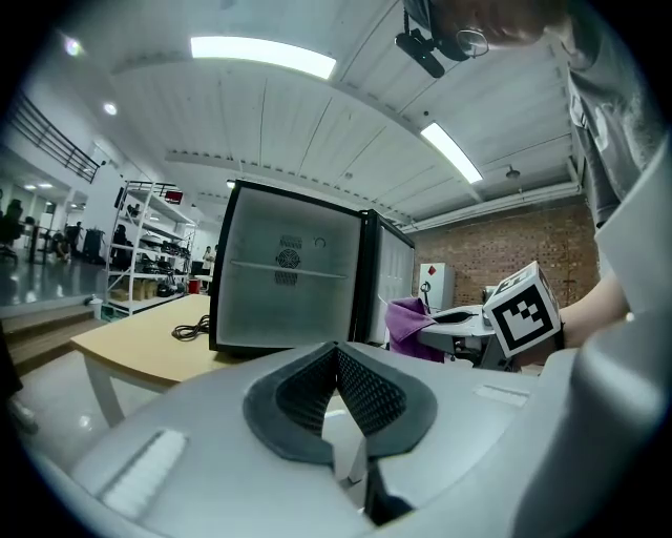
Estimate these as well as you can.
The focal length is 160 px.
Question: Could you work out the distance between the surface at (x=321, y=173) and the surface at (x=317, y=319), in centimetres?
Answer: The distance is about 281.5 cm.

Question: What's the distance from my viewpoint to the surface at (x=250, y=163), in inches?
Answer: Its depth is about 93.7 in.

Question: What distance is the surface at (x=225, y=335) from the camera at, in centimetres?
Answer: That's 34.8 cm.

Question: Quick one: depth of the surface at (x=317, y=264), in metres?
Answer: About 0.654 m from the camera.

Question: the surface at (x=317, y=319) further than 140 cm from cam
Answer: Nope.

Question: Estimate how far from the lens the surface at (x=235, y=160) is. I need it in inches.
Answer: 88.9 in, roughly.

